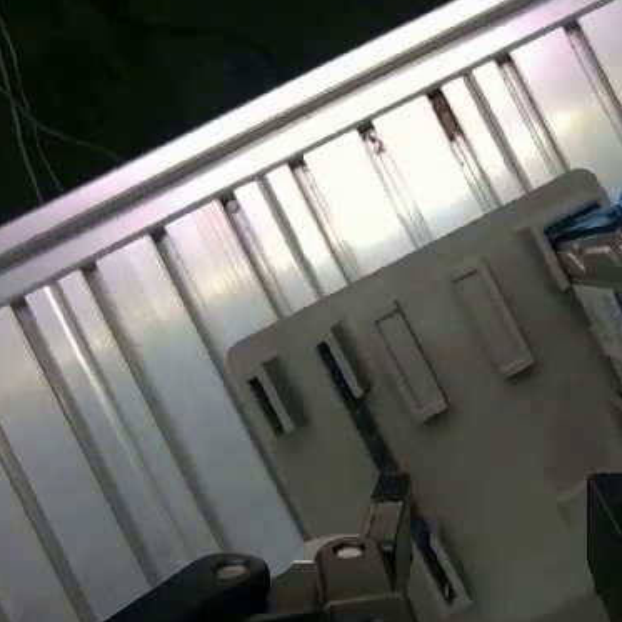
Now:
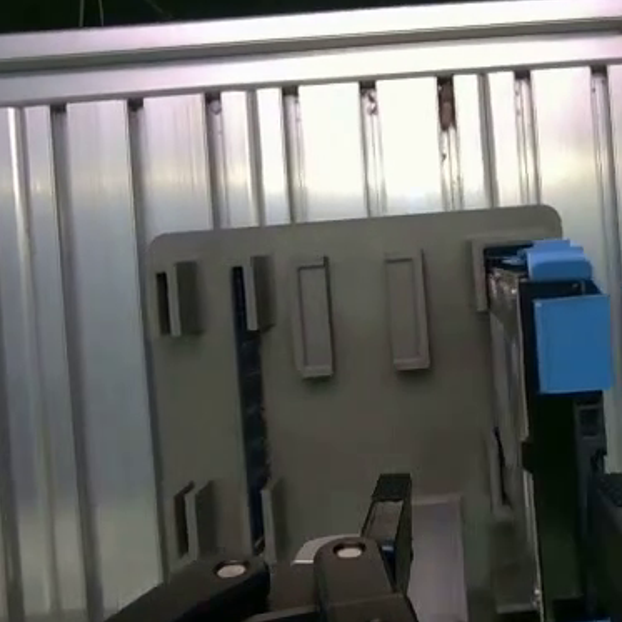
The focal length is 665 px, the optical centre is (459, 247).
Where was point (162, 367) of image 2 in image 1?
[286, 467]
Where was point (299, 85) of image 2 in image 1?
[303, 154]
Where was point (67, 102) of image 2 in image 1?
[95, 259]
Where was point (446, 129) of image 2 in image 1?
[453, 138]
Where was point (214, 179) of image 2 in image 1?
[260, 273]
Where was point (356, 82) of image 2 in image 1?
[354, 129]
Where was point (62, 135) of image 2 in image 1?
[103, 291]
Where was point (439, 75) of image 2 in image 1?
[428, 91]
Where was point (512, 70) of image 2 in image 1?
[492, 59]
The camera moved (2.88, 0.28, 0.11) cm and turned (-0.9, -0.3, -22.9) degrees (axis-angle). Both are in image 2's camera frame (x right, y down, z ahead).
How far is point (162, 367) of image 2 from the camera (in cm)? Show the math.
Match in image 1: (286, 467)
Lens distortion: small
With the camera's turn undone = (286, 467) rotated by (0.9, 0.3, 22.9) degrees = (221, 372)
Parallax in x = 221 - 162 = 59 px
Pixels from centre = 221 - 459 = -238 px
Depth = (focal length * move right - pixels from centre * move ahead) / parallax = (665 * 2.88 - (-238) * 0.11) / 59 = (1915.2 - (-26.18)) / 59 = 1941.38 / 59 = 32.9 cm
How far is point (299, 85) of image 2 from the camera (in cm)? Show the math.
Match in image 1: (303, 154)
Lens distortion: small
With the camera's turn undone = (303, 154) rotated by (0.9, 0.3, 22.9) degrees = (357, 91)
Parallax in x = 357 - 299 = 58 px
Pixels from centre = 357 - 459 = -102 px
Depth = (focal length * move right - pixels from centre * move ahead) / parallax = (665 * 2.88 - (-102) * 0.11) / 58 = (1915.2 - (-11.22)) / 58 = 1926.42 / 58 = 33.2 cm
